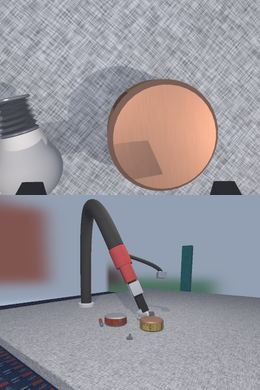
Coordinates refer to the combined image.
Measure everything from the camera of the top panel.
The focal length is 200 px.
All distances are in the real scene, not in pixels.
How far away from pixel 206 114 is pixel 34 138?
0.408 feet

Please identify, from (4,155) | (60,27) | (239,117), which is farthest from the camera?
(239,117)

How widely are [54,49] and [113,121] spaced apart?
0.262 feet

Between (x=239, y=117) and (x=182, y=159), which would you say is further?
(x=239, y=117)

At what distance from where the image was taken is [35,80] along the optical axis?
16.7 centimetres

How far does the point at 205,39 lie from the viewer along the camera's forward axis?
7.12 inches

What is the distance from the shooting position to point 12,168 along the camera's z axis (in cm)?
12.9

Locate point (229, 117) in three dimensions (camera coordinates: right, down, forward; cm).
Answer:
(9.4, 1.9, 18.9)

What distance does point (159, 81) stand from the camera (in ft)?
0.476

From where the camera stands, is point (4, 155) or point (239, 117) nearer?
point (4, 155)

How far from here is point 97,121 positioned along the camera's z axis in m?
0.175

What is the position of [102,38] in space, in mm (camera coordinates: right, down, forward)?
(-23, -50, 171)

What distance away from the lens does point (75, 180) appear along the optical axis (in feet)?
0.579

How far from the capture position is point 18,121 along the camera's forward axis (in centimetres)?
13.8

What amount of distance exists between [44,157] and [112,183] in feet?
0.233

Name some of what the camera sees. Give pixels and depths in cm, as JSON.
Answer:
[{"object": "can", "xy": [161, 134], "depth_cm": 14.6}, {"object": "bulb", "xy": [25, 149], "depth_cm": 13.4}]

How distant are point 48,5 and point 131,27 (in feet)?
0.229

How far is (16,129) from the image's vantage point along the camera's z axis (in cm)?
13.8
